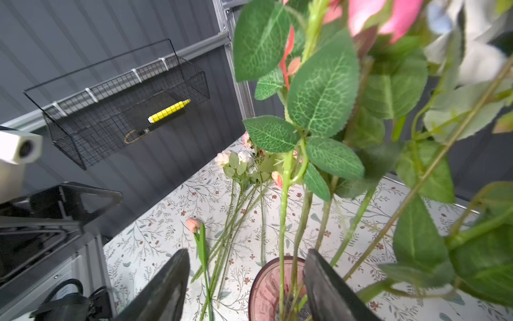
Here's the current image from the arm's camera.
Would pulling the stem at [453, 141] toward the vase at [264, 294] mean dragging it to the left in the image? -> Yes
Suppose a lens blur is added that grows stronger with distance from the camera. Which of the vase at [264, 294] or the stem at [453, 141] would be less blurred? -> The stem
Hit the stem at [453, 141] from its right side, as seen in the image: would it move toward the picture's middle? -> Yes
